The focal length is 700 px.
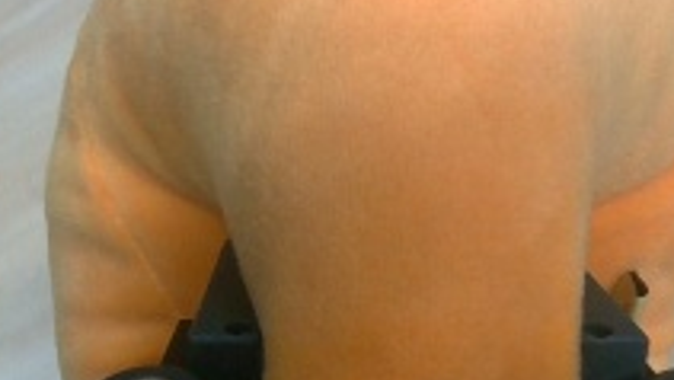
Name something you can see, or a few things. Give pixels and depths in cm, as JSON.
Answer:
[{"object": "orange plush toy", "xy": [397, 196], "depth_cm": 7.0}]

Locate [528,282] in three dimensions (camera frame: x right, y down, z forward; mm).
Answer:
(20, 10, 71)

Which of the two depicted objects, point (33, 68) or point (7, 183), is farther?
point (33, 68)

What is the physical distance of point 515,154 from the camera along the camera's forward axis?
0.07 metres

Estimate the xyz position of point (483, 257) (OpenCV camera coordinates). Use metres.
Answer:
(0.015, 0.007, 0.070)

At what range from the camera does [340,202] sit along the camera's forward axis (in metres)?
0.07

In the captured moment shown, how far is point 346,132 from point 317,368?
0.082 ft

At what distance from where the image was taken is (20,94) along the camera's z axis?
32.2cm

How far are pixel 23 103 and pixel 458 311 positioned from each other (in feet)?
0.98

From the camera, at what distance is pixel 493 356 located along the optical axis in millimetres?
70

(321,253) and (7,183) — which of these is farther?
(7,183)

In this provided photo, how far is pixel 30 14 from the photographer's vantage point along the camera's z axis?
34.8 centimetres

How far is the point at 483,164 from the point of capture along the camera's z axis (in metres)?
0.07

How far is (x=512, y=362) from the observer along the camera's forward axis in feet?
0.23

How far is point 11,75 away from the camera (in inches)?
12.94

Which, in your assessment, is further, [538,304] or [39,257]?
[39,257]

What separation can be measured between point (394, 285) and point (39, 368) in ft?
0.73
